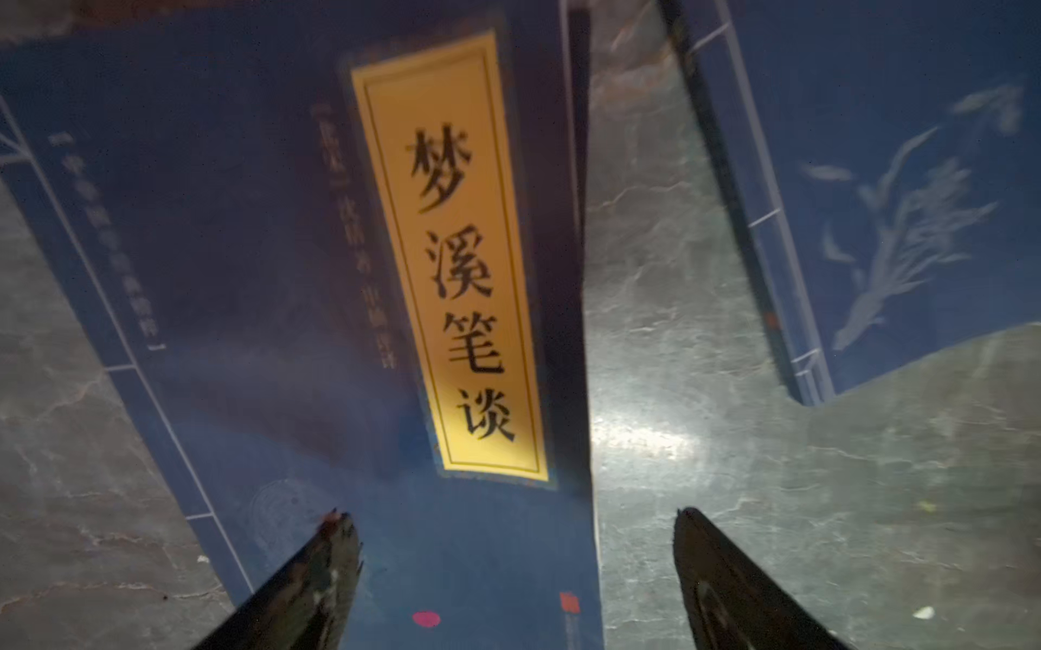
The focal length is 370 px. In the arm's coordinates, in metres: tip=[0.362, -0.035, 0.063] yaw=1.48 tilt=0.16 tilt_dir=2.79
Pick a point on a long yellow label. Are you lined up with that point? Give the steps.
Long yellow label: pixel (428, 96)
Going straight down, the gripper lands at: (514, 493)
Error right in the picture: about -0.017 m
Error up in the picture: about 0.095 m
Picture right, in the arm's axes = (cos(yaw), sin(yaw)) = (cos(1.48), sin(1.48)) = (0.091, 0.996)
Picture up, in the arm's axes = (-sin(yaw), cos(yaw)) = (-0.996, 0.091)
Move = error right * picture right + error up * picture up = -0.017 * (0.091, 0.996) + 0.095 * (-0.996, 0.091) = (-0.096, -0.008) m
Goal = tip + move = (0.362, -0.035) + (-0.096, -0.008) = (0.266, -0.043) m
Length of the move = sqrt((-0.096)^2 + (-0.008)^2) = 0.096 m
Lined up (within 0.02 m)? 0.096 >= 0.02, so no
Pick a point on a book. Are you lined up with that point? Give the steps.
Book: pixel (290, 179)
Going straight down, the gripper lands at: (514, 493)
Error right in the picture: about -0.050 m
Error up in the picture: about 0.081 m
Picture right, in the arm's axes = (cos(yaw), sin(yaw)) = (cos(1.48), sin(1.48)) = (0.091, 0.996)
Picture up, in the arm's axes = (-sin(yaw), cos(yaw)) = (-0.996, 0.091)
Move = error right * picture right + error up * picture up = -0.050 * (0.091, 0.996) + 0.081 * (-0.996, 0.091) = (-0.085, -0.042) m
Goal = tip + move = (0.362, -0.035) + (-0.085, -0.042) = (0.277, -0.077) m
Length of the move = sqrt((-0.085)^2 + (-0.042)^2) = 0.095 m
Lined up (within 0.02 m)? 0.095 >= 0.02, so no
